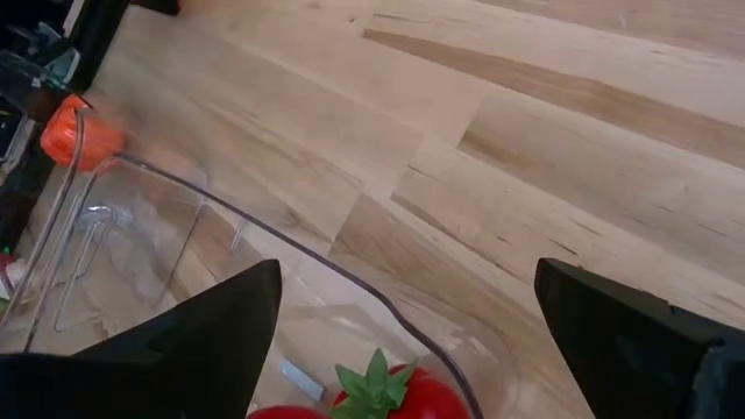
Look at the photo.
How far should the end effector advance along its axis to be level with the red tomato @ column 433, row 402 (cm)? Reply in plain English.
The remaining forward travel before the fingers are even with the red tomato @ column 433, row 402 is 3.0 centimetres.
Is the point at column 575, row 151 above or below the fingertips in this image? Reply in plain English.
In the image, the point at column 575, row 151 is above the fingertips.
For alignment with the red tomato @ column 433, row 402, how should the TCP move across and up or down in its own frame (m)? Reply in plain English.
In the gripper's own frame, pointing the fingers straight at the red tomato @ column 433, row 402 calls for a shift of 0.013 metres right and 0.082 metres down.
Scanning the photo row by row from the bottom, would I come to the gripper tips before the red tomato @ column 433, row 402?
No.
